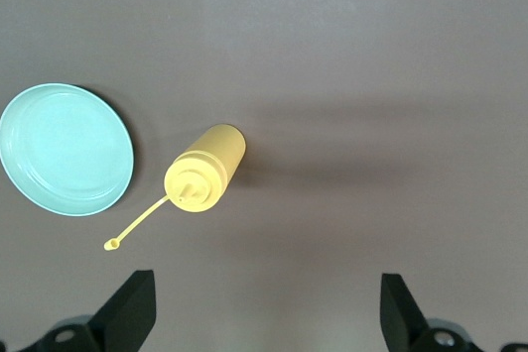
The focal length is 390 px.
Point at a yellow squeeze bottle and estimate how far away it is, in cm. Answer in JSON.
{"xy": [198, 176], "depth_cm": 38.9}
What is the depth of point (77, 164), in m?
0.57
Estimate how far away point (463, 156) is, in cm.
54.7
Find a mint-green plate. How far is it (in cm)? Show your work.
Position in the image: (64, 144)
Edges: (14, 98), (117, 200)
Apparent size = √((117 - 14)² + (200 - 98)²) = 145 px
Actual size ≈ 19.8 cm
Distance = focal length × actual size / apparent size = 390 × 19.8 / 145 = 53.3 cm
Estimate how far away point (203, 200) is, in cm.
39.8
